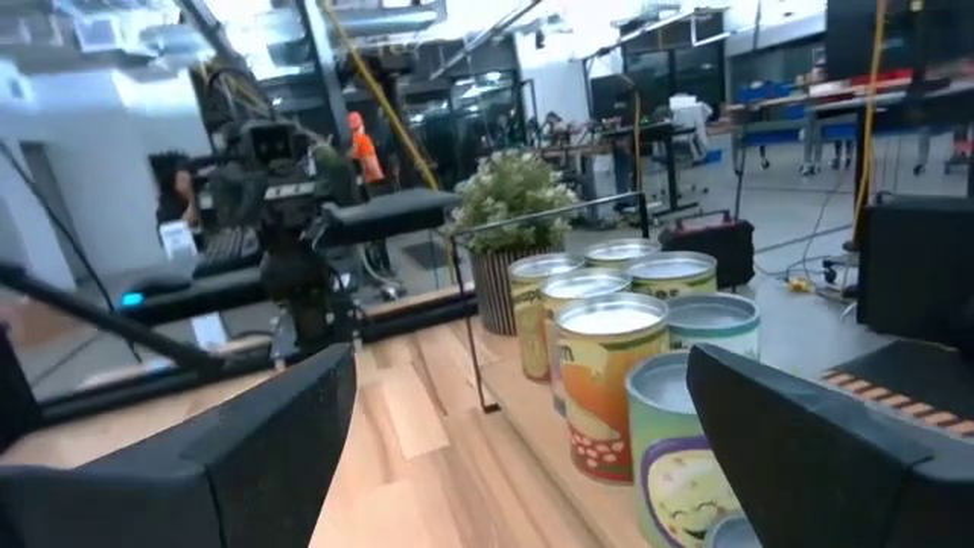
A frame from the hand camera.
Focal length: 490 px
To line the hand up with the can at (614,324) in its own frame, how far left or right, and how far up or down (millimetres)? Right 62 millimetres, down 70 millimetres
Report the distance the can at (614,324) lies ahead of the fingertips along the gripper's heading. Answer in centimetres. 15.8 centimetres
